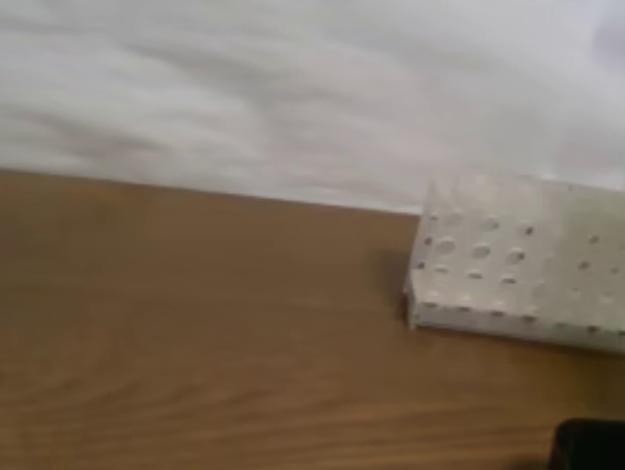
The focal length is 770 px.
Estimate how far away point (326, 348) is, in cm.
46.6
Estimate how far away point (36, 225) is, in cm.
53.8
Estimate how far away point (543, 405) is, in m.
0.45
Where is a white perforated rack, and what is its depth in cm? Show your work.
Pixel: (564, 263)
Opposite edges: (549, 342), (571, 185)
Apparent span = sqrt((571 - 549)**2 + (342 - 185)**2) = 159 px
True span ~ 10.4 cm
Distance from the camera = focal length * true span / apparent span = 770 * 10.4 / 159 = 50.4 cm
